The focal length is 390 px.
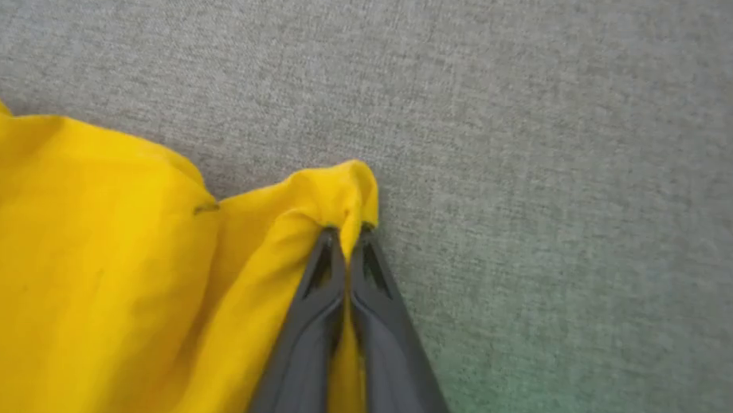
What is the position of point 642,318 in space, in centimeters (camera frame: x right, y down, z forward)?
(6.8, 2.8, 10.1)

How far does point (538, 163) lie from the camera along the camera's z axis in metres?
0.110

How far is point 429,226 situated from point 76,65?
113mm

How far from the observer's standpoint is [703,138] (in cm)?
11.6

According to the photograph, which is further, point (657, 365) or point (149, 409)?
point (657, 365)

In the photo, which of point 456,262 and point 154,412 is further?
point 456,262

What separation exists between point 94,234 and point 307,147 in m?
0.056

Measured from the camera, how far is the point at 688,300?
0.338 ft

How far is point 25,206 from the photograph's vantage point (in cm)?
9.3

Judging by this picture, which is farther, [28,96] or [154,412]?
[28,96]

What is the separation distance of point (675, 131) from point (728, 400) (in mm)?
71

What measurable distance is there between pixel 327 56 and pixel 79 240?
82 millimetres

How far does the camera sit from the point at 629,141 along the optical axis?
0.373 ft

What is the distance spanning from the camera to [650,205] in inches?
4.29

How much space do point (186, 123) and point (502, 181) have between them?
0.088m

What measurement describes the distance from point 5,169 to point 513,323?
0.132 metres

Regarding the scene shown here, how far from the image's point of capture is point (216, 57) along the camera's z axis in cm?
11.3

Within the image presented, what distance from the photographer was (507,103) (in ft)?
0.376

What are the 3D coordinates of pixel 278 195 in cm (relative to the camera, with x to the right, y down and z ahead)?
(-2.2, -0.3, 9.7)

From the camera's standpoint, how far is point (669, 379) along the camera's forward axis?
0.322 feet

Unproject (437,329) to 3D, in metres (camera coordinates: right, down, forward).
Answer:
(0.017, 0.030, 0.098)
